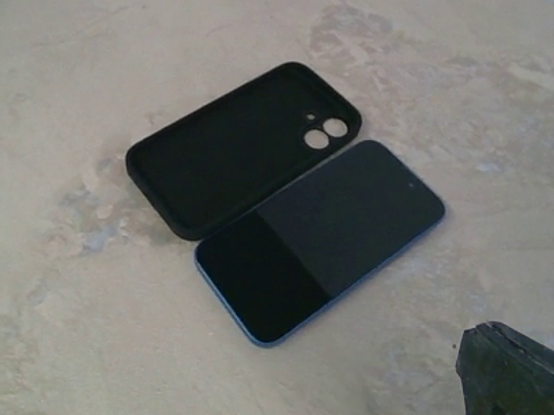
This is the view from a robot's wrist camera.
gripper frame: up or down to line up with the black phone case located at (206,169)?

down

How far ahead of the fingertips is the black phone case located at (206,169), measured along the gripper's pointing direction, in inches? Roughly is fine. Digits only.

9

